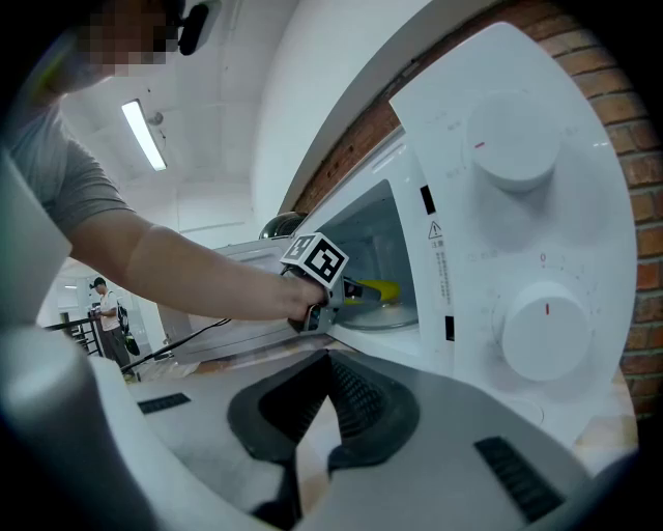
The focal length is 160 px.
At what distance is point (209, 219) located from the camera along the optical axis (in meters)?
2.241

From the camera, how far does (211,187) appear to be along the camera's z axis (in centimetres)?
226.4

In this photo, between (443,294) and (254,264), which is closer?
(443,294)

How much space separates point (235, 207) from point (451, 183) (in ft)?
10.352

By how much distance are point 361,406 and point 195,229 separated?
3.180 meters

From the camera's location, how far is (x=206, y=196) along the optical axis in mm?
2222

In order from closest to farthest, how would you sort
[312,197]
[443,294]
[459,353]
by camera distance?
[459,353] → [443,294] → [312,197]

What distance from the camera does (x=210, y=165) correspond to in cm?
195.7

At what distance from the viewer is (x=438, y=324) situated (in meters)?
0.109

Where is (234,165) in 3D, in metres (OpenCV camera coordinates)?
(-1.664, -1.804, 2.158)

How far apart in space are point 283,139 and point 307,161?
0.377 metres

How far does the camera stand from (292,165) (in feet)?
2.351

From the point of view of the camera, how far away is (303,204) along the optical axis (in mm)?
1005

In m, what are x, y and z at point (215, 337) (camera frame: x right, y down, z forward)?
(-0.264, 0.156, 0.295)

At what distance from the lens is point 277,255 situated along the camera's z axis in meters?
0.353

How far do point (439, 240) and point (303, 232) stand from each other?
10.05 inches

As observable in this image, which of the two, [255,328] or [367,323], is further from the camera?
[255,328]

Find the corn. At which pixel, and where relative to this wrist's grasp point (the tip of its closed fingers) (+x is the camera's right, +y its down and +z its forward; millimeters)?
[383, 289], offset (118, -11, 210)
